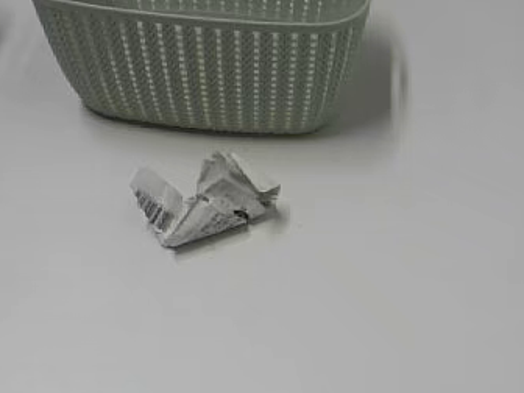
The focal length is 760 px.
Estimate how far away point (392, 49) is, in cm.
57.3
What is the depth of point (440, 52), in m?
0.573
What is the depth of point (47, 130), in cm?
49.8
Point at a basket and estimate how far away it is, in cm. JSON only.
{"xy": [184, 44], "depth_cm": 43.9}
